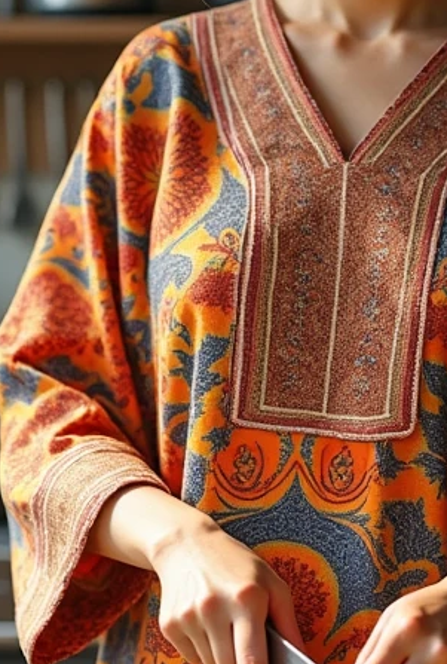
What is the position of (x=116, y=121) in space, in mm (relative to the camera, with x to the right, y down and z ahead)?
(-85, -168, 1388)

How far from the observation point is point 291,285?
131cm

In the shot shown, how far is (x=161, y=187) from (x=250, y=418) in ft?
0.68

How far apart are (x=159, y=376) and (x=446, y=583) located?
32 cm

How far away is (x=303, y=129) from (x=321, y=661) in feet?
1.31

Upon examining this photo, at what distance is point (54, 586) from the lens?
1281 millimetres

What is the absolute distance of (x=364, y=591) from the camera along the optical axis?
1.25 metres

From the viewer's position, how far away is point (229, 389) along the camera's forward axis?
4.24 feet

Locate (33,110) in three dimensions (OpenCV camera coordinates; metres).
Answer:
(-0.32, -0.38, 2.99)

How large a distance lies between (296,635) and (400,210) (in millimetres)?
348

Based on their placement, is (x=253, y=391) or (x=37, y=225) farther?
(x=37, y=225)

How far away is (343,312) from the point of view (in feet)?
4.26

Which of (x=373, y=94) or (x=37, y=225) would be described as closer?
(x=373, y=94)

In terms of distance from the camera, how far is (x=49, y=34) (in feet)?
8.94

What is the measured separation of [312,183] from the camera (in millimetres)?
1319

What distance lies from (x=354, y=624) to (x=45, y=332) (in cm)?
32

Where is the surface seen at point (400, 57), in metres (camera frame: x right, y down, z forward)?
(0.14, -0.22, 1.37)

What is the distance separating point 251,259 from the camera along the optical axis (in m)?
1.31

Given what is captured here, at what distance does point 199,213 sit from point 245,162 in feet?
0.17

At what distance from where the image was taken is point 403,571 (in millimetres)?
1260
